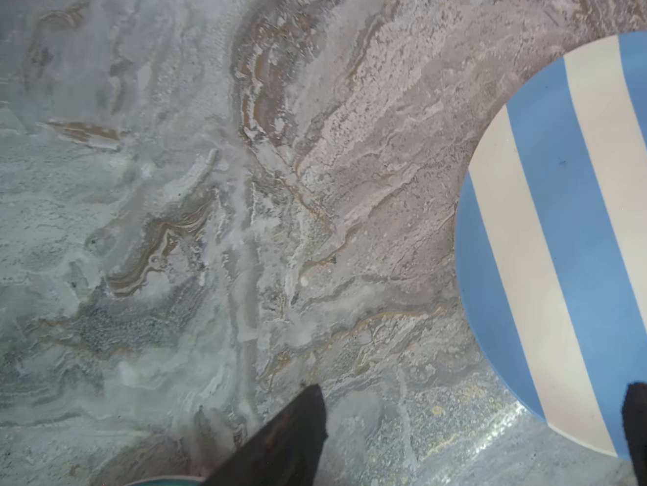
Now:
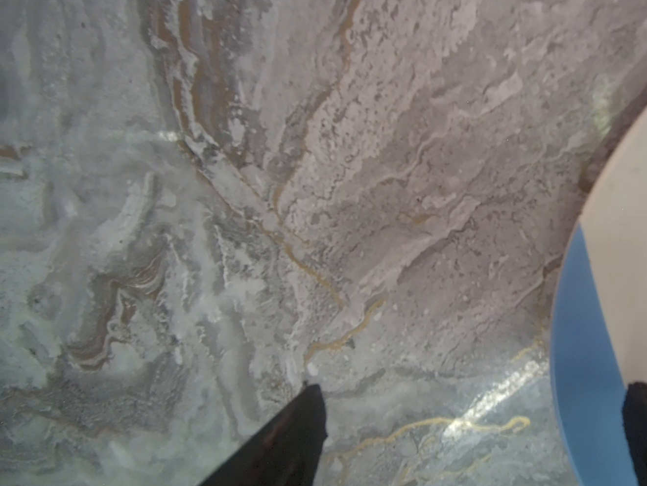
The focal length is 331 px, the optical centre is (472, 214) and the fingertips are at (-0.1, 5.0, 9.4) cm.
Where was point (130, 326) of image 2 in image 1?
[168, 257]
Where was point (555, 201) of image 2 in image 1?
[460, 166]
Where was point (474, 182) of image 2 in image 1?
[417, 156]
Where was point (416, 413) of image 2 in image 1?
[373, 309]
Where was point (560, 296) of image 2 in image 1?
[457, 225]
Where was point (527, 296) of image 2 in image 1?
[445, 222]
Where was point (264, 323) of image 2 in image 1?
[274, 249]
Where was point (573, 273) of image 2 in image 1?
[465, 208]
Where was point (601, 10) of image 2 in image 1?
[480, 74]
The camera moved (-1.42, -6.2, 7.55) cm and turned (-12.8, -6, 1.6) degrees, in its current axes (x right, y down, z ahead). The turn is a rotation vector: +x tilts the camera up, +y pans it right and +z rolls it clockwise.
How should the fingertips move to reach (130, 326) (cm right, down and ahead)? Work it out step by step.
In image 1: (168, 257)
Lens distortion: small
Corrected for the turn = (168, 257) rotated by (12.8, 6, -1.6) degrees = (228, 189)
Shift in y = 189 - 326 = -137 px
Pixels from centre = 189 - 214 = -25 px
Depth = (focal length · move down - pixels from centre · move ahead) / shift = (331 · (-6.2) - (-25) · 7.55) / (-137) = (-2052.2 - (-188.75)) / (-137) = -1863.45 / (-137) = 13.6 cm
Right of the camera ≈ -14.2 cm
Down from the camera ≈ 4.3 cm
From the fingertips = (right, down, depth) - fingertips = (-14.2, 4.3, 13.6) - (-0.1, 5.0, 9.4) = (-14.1, -0.7, 4.2) cm
Would the fingertips close on that exact spot? no
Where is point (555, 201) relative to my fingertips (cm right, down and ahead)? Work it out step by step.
In image 1: (460, 166)
Lens distortion: small
Corrected for the turn = (460, 166) rotated by (12.8, 6, -1.6) degrees = (493, 86)
Shift in y = 86 - 201 = -115 px
Pixels from centre = 86 - 214 = -128 px
Depth = (focal length · move down - pixels from centre · move ahead) / shift = (331 · (-6.2) - (-128) · 7.55) / (-115) = (-2052.2 - (-966.4)) / (-115) = -1085.8 / (-115) = 9.4 cm
Right of the camera = (x - centre x) · depth / focal length = (555 - 472) · 9.4 / 331 = 2.4 cm
Down from the camera = (y - centre y) · depth / focal length = (201 - 214) · 9.4 / 331 = -0.4 cm
From the fingertips = (right, down, depth) - fingertips = (2.4, -0.4, 9.4) - (-0.1, 5.0, 9.4) = (2.5, -5.4, 0.0) cm
Would the fingertips close on that exact spot? no
